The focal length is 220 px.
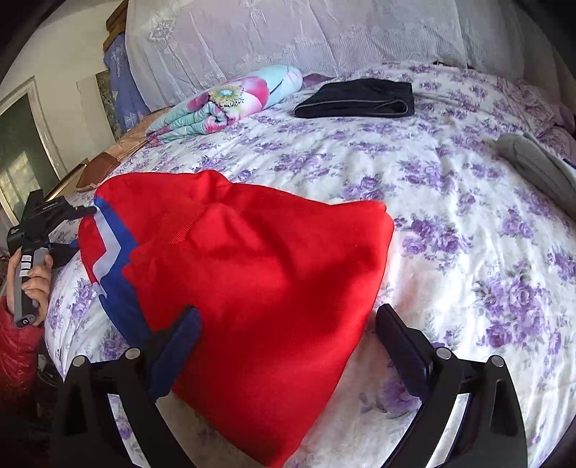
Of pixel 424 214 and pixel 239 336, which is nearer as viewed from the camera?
pixel 239 336

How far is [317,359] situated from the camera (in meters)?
0.081

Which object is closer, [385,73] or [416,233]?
[416,233]

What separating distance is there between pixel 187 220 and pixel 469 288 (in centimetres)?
21.0

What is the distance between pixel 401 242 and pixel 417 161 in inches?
5.57

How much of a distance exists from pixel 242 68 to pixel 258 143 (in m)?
0.647

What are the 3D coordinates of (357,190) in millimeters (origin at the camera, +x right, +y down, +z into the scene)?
(62, -51, 194)

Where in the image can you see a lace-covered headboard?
(324,32)

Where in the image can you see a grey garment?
[536, 169]

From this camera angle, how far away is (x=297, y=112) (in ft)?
1.426

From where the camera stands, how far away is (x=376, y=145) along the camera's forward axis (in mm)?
256

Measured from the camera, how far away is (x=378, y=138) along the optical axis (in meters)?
0.277

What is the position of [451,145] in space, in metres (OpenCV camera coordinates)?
(0.241, -0.151, 0.241)

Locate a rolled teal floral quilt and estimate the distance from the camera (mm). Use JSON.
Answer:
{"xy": [230, 100], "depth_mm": 427}

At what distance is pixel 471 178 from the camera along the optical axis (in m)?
0.179

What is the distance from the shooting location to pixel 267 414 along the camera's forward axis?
0.070 m

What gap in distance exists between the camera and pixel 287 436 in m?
0.067

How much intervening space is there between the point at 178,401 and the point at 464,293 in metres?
0.177

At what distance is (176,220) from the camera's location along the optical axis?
17.3 cm

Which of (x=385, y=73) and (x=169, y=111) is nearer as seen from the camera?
(x=385, y=73)

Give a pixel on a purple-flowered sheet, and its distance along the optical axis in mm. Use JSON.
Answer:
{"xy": [468, 230], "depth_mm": 133}
